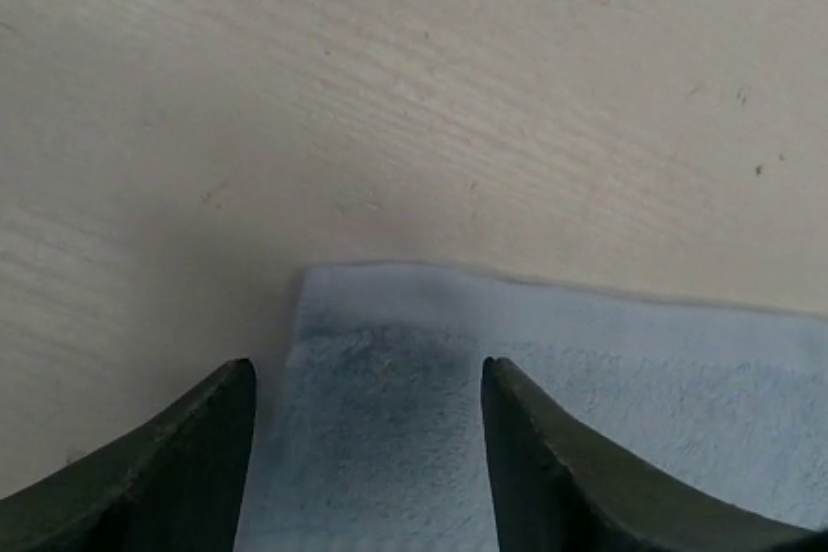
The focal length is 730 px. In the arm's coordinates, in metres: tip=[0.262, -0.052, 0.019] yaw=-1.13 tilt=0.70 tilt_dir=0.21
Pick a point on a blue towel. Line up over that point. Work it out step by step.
Blue towel: at (808, 421)
Going straight down, the gripper lands at: (362, 355)
Error right in the picture ≈ 0.116 m
Error up in the picture ≈ -0.025 m
Picture right, in the arm's axes = (cos(yaw), sin(yaw)) = (cos(-1.13), sin(-1.13)) = (0.427, -0.904)
Picture up, in the arm's axes = (-sin(yaw), cos(yaw)) = (0.904, 0.427)
Move = error right × picture right + error up × picture up = 0.116 × (0.427, -0.904) + (-0.025) × (0.904, 0.427) = (0.027, -0.116) m
Goal = tip + move = (0.262, -0.052) + (0.027, -0.116) = (0.289, -0.168) m
Length of the move = √(0.027² + (-0.116)²) = 0.119 m
Lined up to begin with (within 0.02 m)? 0.119 ≥ 0.02, so no
